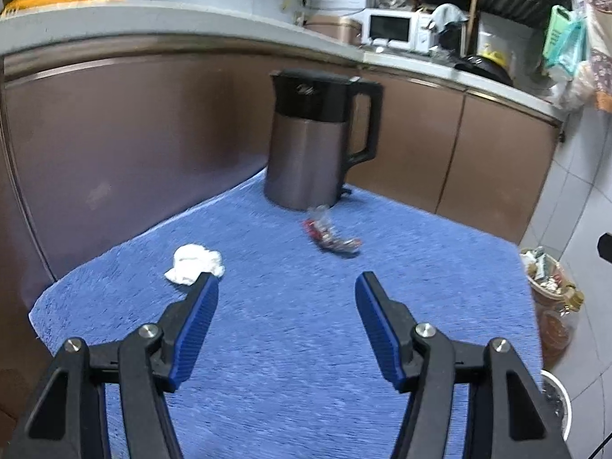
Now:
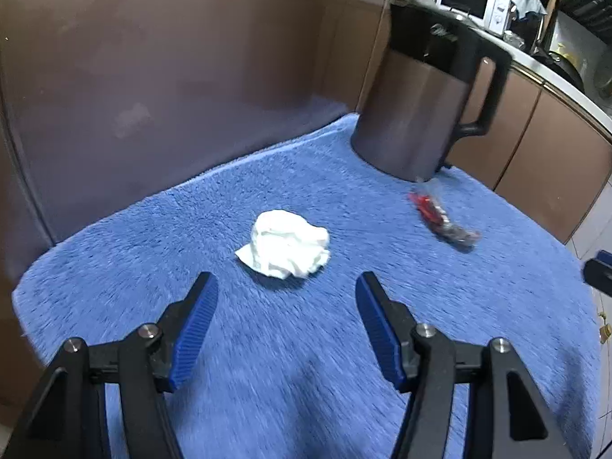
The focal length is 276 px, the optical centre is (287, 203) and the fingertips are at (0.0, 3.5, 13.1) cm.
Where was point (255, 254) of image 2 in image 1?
[175, 273]
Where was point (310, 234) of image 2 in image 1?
[207, 256]
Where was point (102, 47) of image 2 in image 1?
[72, 151]
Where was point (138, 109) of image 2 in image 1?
[102, 186]
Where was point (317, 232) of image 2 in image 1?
[212, 254]
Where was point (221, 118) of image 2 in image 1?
[156, 189]
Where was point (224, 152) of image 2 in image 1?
[163, 211]
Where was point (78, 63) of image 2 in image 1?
[59, 163]
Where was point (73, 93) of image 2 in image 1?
[60, 182]
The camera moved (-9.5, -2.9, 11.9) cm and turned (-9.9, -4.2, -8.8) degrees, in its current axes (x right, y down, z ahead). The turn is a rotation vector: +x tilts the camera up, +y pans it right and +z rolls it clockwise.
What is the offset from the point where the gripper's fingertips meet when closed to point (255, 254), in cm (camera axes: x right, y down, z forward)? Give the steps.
In image 1: (175, 273)
Lens distortion: too large to triangulate
Depth by eye ≈ 20.4 cm
Right of the camera = (x - centre x) × depth / focal length = (255 - 287) × 20.4 / 276 = -2.4 cm
Down from the camera = (y - centre y) × depth / focal length = (254 - 203) × 20.4 / 276 = 3.8 cm
Offset = (right, down, depth) - fingertips = (-2.4, 3.8, 20.4) - (0.0, 3.5, 13.1) = (-2.4, 0.3, 7.3) cm
Between the fingers? no
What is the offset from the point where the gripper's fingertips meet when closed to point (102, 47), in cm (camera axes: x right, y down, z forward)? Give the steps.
In image 1: (72, 151)
Lens distortion: too large to triangulate
Depth by eye ≈ 14.4 cm
Right of the camera ≈ -13.5 cm
Down from the camera ≈ -11.4 cm
Offset = (right, down, depth) - fingertips = (-13.5, -11.4, 14.4) - (0.0, 3.5, 13.1) = (-13.5, -14.9, 1.3) cm
Between the fingers? no
